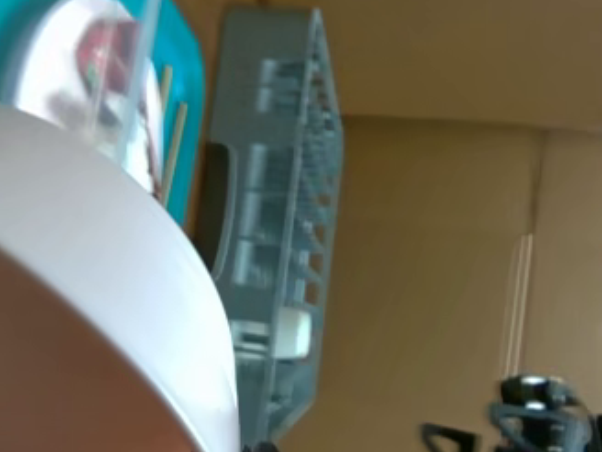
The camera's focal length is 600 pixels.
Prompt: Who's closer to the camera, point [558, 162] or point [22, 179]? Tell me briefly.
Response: Point [22, 179], I think.

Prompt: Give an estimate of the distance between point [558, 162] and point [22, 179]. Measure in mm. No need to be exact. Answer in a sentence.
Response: That's roughly 1210 mm.

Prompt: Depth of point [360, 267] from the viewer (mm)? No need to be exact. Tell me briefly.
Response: 1167 mm or so.

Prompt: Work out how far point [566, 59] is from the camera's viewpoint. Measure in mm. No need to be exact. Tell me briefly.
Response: Somewhere near 914 mm.

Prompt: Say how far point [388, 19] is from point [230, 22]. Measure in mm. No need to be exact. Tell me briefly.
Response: Just about 271 mm.

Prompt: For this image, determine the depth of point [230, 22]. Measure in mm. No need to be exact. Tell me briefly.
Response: 669 mm or so.

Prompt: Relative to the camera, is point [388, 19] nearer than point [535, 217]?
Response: Yes.

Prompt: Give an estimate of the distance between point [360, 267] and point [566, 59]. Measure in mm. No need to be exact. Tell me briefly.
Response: Somewhere around 486 mm.

